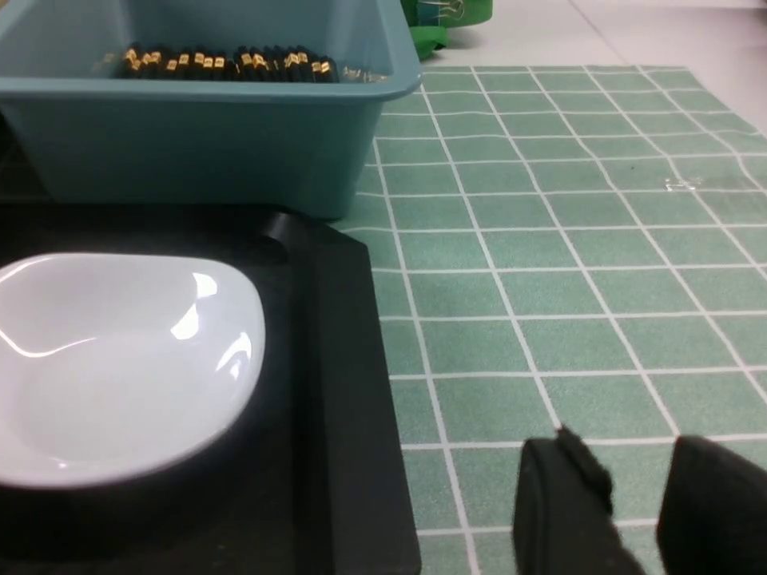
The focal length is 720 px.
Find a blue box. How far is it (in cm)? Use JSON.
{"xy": [185, 151], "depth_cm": 37.7}
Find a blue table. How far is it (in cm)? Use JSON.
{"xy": [584, 279], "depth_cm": 39.7}
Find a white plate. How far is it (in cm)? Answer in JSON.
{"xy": [81, 366], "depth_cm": 31.3}
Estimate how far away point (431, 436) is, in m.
0.304
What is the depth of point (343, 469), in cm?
24.6
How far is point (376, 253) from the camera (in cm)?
40.7
